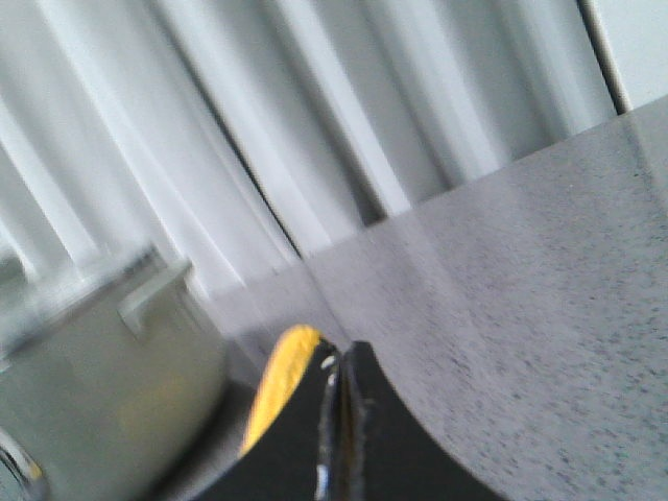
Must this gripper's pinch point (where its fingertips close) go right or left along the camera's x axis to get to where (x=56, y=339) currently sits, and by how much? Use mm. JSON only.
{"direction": "left", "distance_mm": 180}

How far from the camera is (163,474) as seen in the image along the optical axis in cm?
36.2

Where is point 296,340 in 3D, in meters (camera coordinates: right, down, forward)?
(-0.029, 0.071, 0.358)

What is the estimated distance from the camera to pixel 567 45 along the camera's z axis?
58.9 cm

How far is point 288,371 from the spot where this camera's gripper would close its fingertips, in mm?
207

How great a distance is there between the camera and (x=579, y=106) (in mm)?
613

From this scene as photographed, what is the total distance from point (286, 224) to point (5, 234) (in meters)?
0.490

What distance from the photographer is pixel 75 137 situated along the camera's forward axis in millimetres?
797

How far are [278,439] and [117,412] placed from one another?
31.1 centimetres

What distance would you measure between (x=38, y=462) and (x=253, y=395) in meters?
0.156

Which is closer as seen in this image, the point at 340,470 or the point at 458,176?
the point at 340,470

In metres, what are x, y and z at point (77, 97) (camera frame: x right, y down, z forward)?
(-0.395, -0.216, 0.782)

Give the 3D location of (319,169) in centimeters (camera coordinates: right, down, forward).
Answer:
(-2.5, -9.7, 71.0)

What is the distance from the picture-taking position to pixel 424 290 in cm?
43.4

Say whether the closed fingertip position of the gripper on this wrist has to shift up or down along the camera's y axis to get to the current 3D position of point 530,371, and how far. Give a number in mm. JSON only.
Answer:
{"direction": "down", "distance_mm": 39}

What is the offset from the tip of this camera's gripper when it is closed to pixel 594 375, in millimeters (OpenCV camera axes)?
(124, 34, 133)

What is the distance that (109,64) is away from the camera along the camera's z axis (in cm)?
68.9

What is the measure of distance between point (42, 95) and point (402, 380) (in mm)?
736

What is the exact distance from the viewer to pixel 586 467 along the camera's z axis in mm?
208

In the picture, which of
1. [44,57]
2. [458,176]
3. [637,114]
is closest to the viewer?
[637,114]

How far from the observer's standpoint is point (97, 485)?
33.3 centimetres

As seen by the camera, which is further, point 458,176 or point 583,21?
point 458,176

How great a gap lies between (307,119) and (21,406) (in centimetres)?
50.1

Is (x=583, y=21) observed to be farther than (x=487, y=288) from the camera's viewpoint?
Yes

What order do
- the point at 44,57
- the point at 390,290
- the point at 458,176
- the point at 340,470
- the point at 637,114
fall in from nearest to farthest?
the point at 340,470 < the point at 390,290 < the point at 637,114 < the point at 458,176 < the point at 44,57

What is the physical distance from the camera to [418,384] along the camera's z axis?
12.47 inches

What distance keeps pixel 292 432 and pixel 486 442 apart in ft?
0.646
